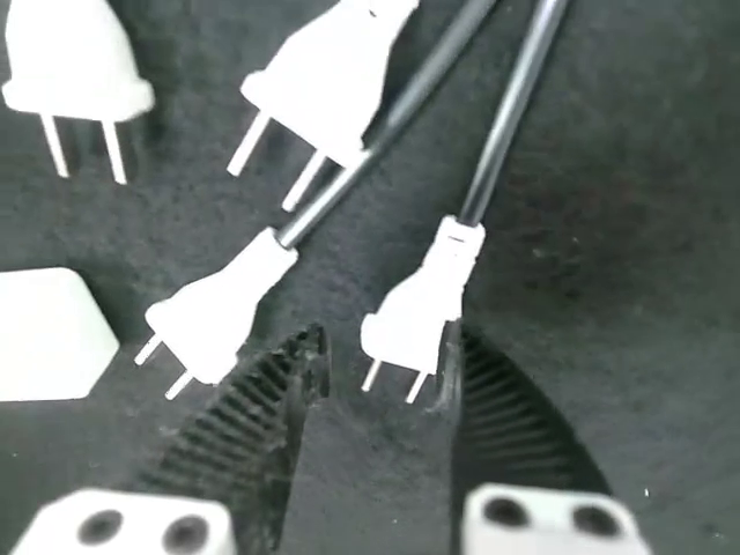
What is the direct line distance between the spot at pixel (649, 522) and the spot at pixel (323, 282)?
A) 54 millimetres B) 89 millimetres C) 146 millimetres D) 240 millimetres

C) 146 millimetres

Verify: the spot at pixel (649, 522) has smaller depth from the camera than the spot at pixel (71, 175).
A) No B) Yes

A) No

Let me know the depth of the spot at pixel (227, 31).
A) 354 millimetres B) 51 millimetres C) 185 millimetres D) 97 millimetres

D) 97 millimetres

